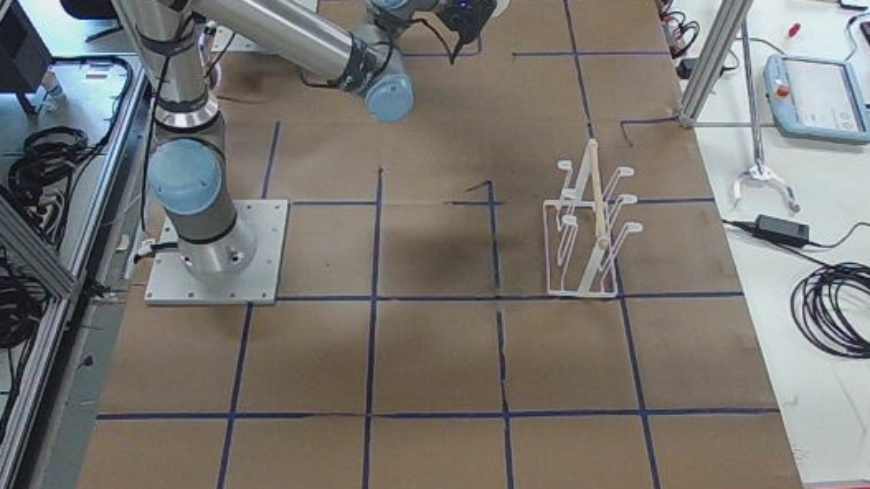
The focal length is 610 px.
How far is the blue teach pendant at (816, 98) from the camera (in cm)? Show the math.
True span ≈ 23.9 cm
Opposite edges: (767, 93), (866, 103)
Span in the image = sqrt((866 - 767)^2 + (103 - 93)^2) = 100 px
Depth = focal length * true span / span in the image = 610 * 23.9 / 100 = 145.8 cm
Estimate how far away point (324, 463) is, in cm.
102.0
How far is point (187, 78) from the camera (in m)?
1.005
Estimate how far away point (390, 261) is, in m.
1.221
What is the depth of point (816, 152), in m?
1.459
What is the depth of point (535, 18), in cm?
160.9
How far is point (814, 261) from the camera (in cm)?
130.6
